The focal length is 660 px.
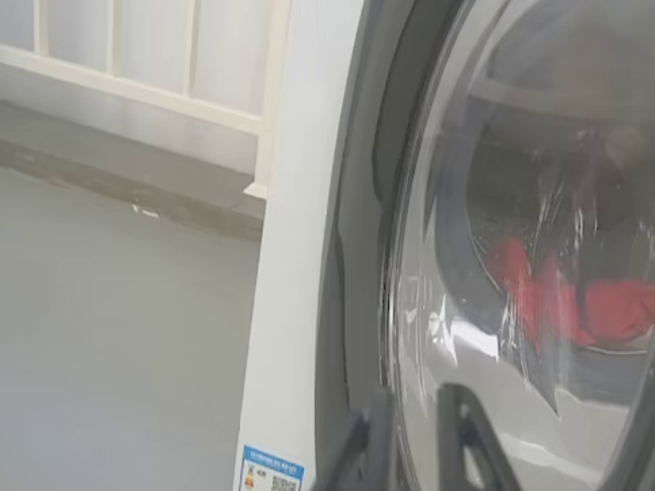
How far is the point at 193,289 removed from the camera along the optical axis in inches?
44.29

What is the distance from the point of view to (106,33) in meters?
1.416

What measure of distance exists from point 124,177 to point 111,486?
0.774 metres

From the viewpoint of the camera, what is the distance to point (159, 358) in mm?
926

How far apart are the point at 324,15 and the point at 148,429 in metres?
0.531

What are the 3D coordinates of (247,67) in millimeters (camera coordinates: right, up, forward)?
(-146, 336, 1358)

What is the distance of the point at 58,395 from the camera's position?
0.820 m

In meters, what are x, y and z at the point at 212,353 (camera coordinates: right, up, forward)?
(-0.163, -0.158, 0.967)

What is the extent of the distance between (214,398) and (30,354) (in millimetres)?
236

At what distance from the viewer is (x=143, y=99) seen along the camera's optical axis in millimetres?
1421

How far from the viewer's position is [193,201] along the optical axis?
52.45 inches

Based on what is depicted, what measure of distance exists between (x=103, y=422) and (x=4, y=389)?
0.126m

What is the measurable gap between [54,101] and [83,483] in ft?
3.472

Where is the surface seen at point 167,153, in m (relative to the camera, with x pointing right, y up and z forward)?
(-0.332, 0.187, 1.501)

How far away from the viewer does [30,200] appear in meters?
1.299

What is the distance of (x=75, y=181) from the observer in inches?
54.88

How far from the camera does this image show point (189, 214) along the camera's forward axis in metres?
1.328
